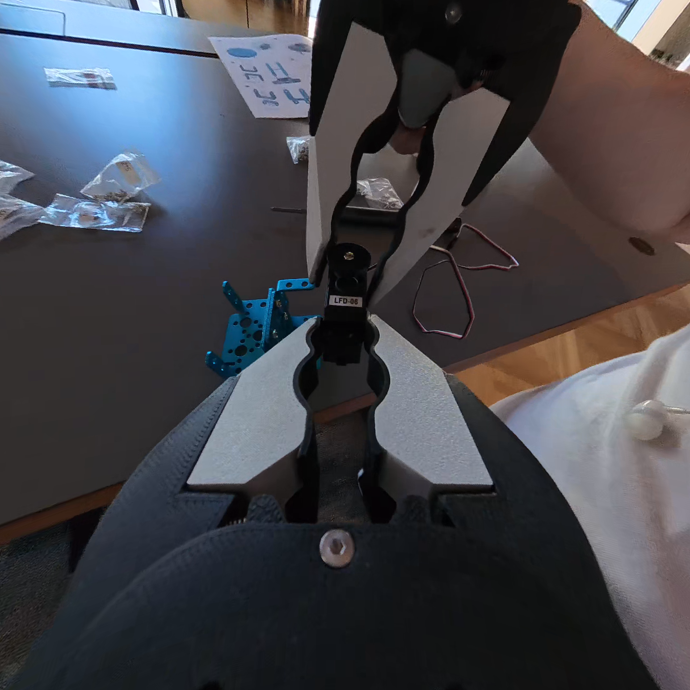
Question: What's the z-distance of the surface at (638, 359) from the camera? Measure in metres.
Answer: 0.19 m

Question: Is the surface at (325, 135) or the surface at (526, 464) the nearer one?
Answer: the surface at (526, 464)

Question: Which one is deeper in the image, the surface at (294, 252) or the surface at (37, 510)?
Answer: the surface at (294, 252)

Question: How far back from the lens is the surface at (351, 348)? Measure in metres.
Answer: 0.14 m

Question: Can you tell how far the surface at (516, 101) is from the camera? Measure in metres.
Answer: 0.12 m

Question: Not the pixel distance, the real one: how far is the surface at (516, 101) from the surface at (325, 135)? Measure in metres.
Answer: 0.08 m

